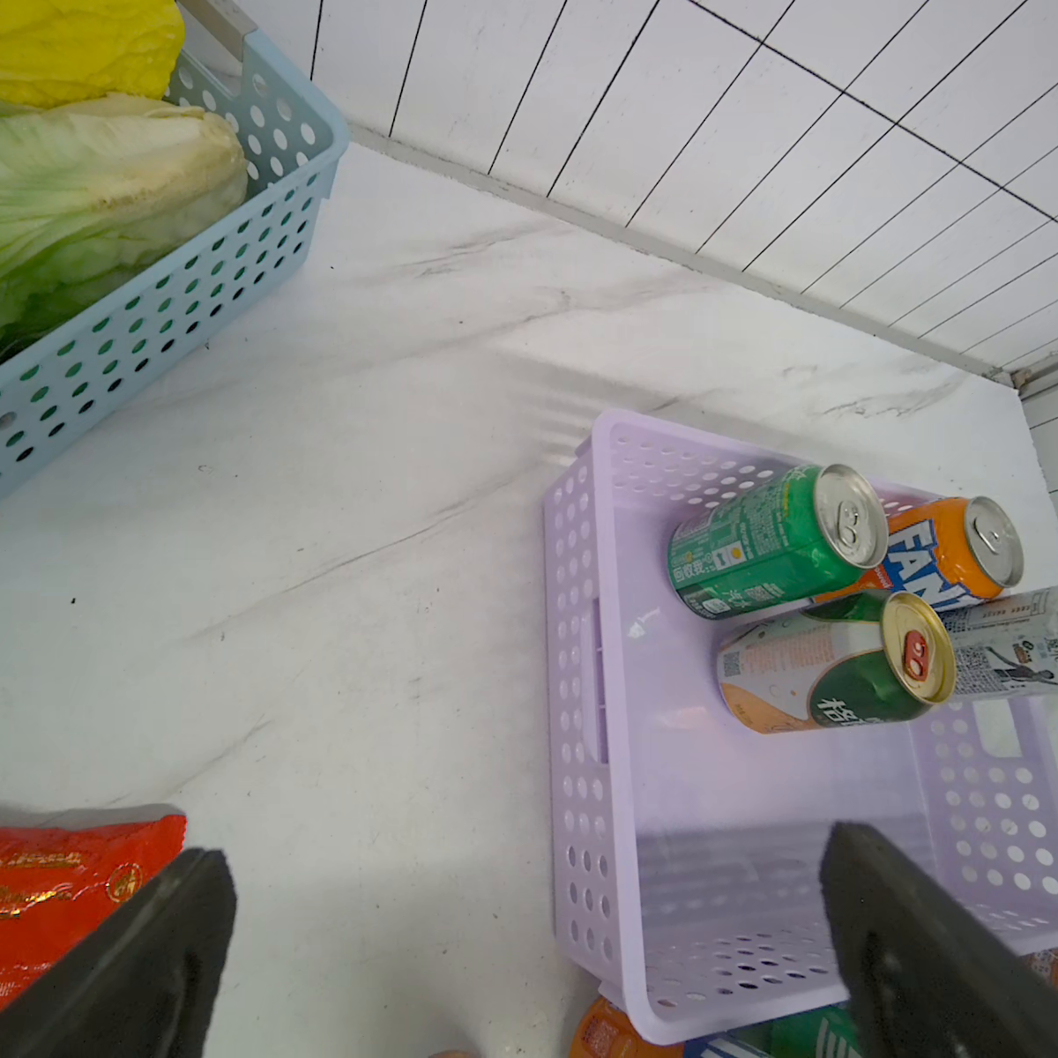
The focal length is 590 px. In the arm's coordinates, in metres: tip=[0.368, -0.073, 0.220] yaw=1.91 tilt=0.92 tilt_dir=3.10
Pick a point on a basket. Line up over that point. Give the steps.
Basket: pixel (574, 733)
Going straight down, the gripper lands at: (296, 805)
Offset right in the image ≈ 0.123 m
Offset up in the image ≈ 0.029 m
Image right, in the arm's axes = (cos(yaw), sin(yaw)) = (cos(1.91), sin(1.91)) = (-0.333, 0.943)
Image up, in the arm's axes = (-sin(yaw), cos(yaw)) = (-0.943, -0.333)
Move = offset right × image right + offset up × image up = 0.123 × (-0.333, 0.943) + 0.029 × (-0.943, -0.333) = (-0.068, 0.106) m
Goal = tip + move = (0.368, -0.073) + (-0.068, 0.106) = (0.300, 0.033) m
Length of the move = √((-0.068)² + 0.106²) = 0.126 m
Lined up already (within 0.02 m)? 0.126 ≥ 0.02, so no
